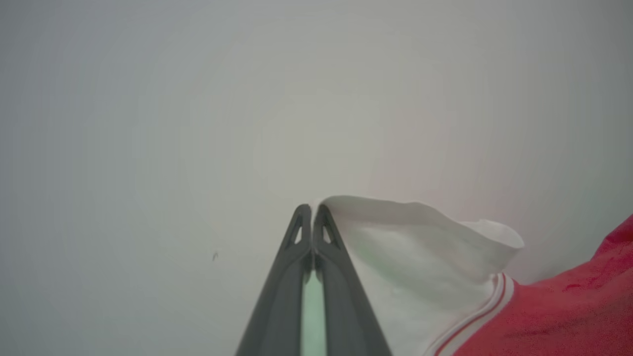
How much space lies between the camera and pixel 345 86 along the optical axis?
11.39 inches

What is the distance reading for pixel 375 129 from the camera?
29.0cm

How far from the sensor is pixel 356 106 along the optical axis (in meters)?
0.290

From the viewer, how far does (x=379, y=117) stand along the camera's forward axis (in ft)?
0.952

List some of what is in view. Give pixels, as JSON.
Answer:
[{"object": "striped trim band", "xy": [475, 317]}]
